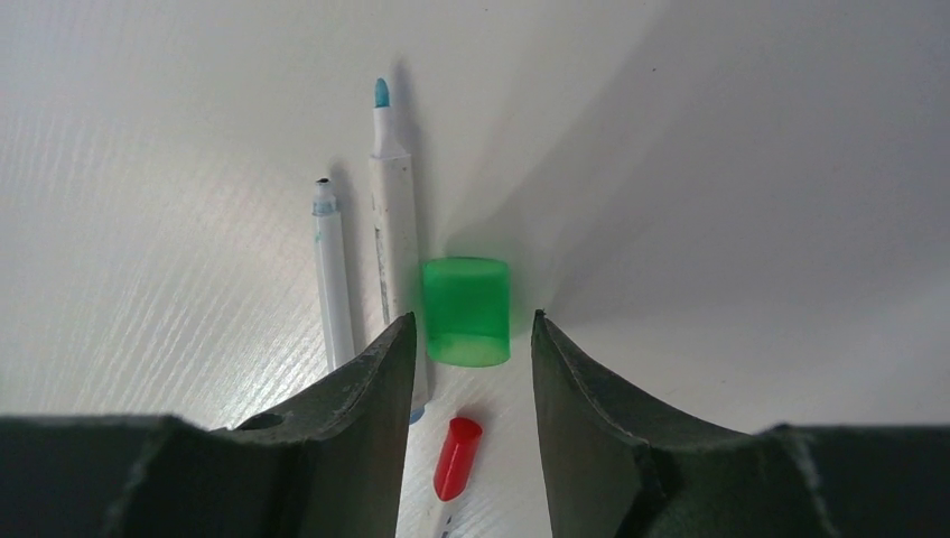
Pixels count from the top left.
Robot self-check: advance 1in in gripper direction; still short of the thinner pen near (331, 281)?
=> no
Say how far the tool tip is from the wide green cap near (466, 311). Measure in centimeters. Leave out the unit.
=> 0.6
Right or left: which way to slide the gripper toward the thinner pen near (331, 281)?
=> left
